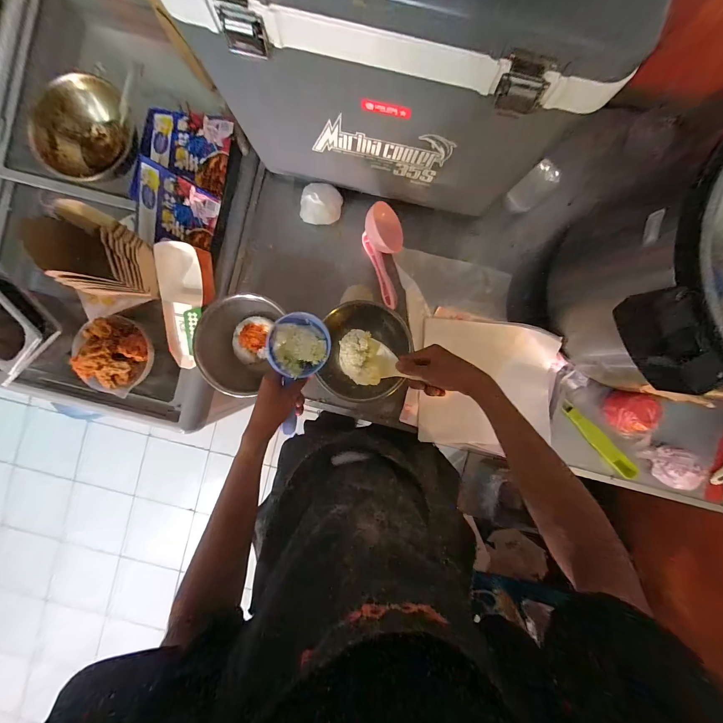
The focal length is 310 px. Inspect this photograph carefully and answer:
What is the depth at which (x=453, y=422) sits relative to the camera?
2.060ft

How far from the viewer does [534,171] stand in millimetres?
582

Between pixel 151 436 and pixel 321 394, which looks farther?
pixel 151 436

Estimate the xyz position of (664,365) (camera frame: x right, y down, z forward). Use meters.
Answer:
(0.371, 0.004, 0.374)

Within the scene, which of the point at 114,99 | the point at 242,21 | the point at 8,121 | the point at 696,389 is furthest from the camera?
the point at 8,121

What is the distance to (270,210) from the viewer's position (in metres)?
0.66

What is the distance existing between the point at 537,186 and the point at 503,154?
89 mm

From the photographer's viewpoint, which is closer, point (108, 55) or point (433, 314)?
point (433, 314)

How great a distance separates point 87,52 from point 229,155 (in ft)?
1.74

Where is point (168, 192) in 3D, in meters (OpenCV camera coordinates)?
(-0.369, -0.324, 0.583)

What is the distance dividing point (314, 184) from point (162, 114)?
0.31 meters

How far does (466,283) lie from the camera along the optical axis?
2.163 ft

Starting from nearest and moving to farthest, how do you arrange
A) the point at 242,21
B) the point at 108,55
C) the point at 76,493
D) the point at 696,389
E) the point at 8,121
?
the point at 242,21, the point at 696,389, the point at 8,121, the point at 108,55, the point at 76,493

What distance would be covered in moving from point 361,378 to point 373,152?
0.36 meters

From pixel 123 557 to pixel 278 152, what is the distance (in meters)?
1.96

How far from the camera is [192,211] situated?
595mm

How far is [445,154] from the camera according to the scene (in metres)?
0.45

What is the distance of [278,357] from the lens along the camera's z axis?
1.502ft

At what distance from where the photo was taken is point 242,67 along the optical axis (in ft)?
1.49

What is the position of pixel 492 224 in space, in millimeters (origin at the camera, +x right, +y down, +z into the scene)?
(283, -298, 659)

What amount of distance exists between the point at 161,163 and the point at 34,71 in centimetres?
41.0

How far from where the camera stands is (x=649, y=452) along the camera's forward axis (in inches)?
25.10

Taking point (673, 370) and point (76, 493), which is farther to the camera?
point (76, 493)
